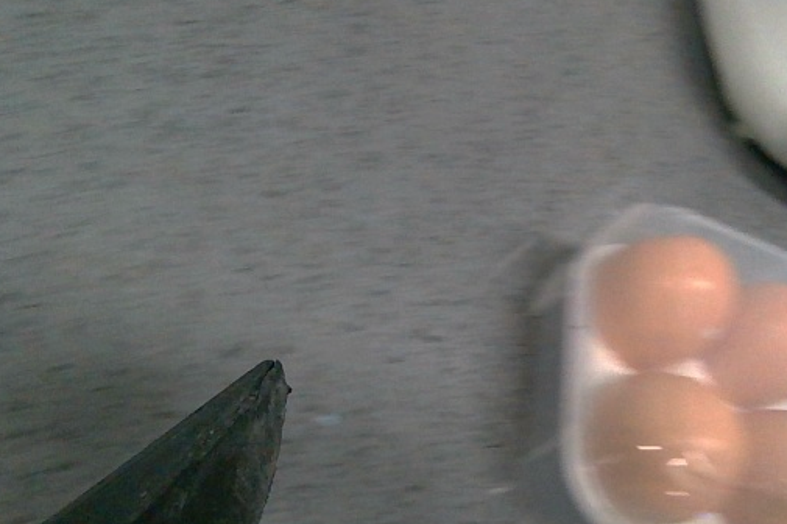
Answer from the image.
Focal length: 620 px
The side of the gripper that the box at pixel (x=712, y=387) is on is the right.
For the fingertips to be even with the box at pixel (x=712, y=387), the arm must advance 0.055 meters.
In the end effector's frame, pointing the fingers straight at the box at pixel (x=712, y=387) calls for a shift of 0.055 meters right and 0.048 meters down.
